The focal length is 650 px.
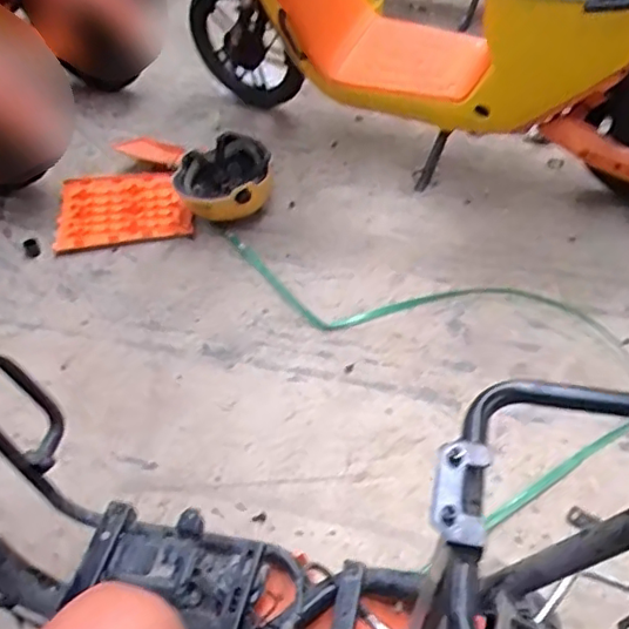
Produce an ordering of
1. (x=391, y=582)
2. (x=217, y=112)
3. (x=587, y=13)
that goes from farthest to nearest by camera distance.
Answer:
(x=217, y=112), (x=587, y=13), (x=391, y=582)

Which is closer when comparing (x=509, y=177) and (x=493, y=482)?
(x=493, y=482)

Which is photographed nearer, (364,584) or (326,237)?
(364,584)

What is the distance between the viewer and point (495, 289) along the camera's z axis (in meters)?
1.431

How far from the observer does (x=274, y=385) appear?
4.178 ft

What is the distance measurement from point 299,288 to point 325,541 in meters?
0.600

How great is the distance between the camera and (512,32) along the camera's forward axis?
145.0cm

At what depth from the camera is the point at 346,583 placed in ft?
2.312

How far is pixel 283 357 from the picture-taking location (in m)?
1.313

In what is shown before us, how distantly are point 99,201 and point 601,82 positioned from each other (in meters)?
1.203

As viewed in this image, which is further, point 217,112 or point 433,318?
point 217,112

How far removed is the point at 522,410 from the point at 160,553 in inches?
28.25

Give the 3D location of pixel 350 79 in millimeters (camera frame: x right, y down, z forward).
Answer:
(97, -638, 1793)

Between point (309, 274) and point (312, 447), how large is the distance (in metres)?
0.451

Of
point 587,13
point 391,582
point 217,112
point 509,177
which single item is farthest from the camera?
point 217,112

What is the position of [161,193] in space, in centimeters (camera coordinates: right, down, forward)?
(-38.2, -30.2, 164.6)

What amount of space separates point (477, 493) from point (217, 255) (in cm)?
118.2

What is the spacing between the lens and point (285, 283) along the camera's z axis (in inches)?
58.07

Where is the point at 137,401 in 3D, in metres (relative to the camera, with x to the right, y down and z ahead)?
(-0.337, 0.167, 1.248)

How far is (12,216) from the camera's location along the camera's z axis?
158.0 cm

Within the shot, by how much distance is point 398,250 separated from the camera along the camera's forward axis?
60.94 inches

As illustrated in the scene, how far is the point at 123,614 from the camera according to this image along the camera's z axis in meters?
0.467

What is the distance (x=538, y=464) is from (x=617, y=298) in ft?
1.633
